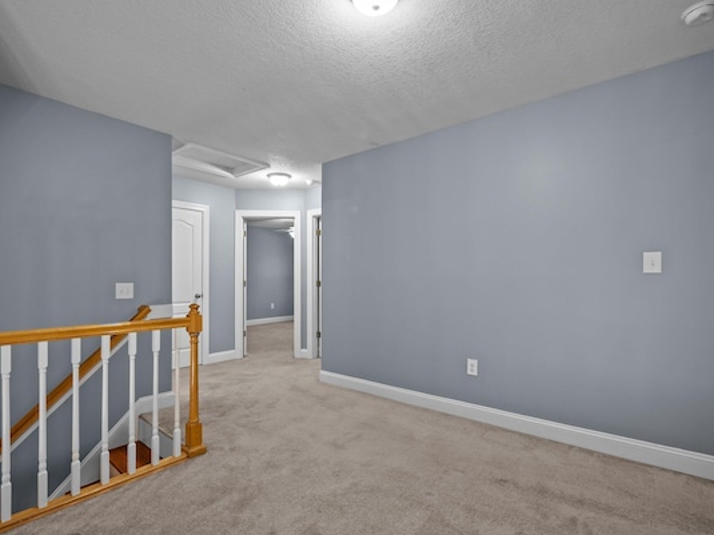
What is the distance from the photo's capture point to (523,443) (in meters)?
2.57

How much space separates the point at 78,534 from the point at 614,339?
308 cm

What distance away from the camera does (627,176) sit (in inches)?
96.7

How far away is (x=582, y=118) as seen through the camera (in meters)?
2.64

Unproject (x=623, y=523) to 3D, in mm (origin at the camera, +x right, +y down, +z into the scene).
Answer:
(1217, 1175, 1722)

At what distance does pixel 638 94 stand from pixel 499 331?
1.75m

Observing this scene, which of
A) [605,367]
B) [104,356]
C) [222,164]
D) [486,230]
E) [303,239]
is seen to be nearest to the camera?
[104,356]

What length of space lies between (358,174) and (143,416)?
291 centimetres

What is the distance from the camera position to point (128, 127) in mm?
3159

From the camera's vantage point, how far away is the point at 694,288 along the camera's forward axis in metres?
2.23

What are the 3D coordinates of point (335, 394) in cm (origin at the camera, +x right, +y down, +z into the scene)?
(-22, 125, 366)

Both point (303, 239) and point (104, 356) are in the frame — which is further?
point (303, 239)

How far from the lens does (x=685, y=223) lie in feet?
7.45

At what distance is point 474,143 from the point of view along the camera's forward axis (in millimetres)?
3115

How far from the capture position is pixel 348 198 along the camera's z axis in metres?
3.95

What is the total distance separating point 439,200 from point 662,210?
1.48 m

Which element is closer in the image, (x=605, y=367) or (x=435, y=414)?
(x=605, y=367)

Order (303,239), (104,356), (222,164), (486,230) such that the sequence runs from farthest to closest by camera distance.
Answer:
(303,239), (222,164), (486,230), (104,356)

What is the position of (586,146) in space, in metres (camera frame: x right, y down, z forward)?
(1.51, -0.80, 2.61)

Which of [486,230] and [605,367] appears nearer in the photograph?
[605,367]

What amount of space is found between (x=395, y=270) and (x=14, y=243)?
2.89 metres

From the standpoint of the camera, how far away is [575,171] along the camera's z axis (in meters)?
2.64

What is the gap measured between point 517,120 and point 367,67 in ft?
4.11
